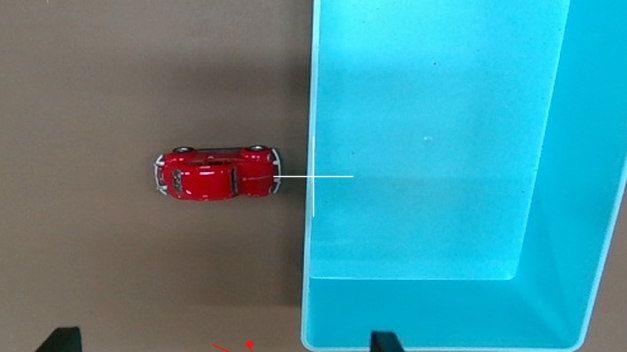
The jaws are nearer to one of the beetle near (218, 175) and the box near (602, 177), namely the beetle.
